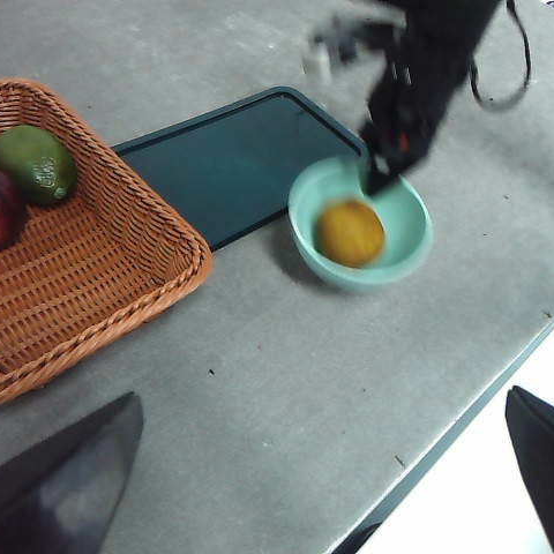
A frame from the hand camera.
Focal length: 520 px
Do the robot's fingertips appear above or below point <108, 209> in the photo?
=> Below
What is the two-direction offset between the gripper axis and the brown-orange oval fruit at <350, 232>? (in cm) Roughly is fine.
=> Right by 2 cm, then down by 5 cm
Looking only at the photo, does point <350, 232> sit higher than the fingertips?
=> Yes
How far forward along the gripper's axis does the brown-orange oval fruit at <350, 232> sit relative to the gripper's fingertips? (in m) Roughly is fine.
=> 0.34 m
